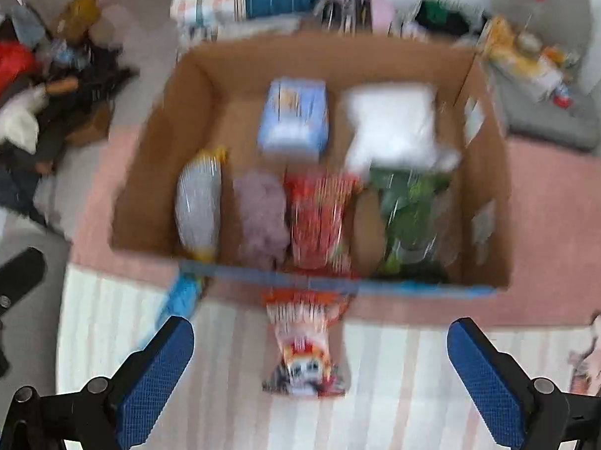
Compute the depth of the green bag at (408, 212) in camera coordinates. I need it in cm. around 26.5 cm
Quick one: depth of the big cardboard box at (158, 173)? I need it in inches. around 11.6 in
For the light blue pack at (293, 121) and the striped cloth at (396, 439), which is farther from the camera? the light blue pack
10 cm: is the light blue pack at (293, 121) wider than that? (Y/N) N
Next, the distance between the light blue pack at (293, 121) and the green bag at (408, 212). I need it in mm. around 158 mm
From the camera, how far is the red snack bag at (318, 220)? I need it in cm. around 28.7 cm
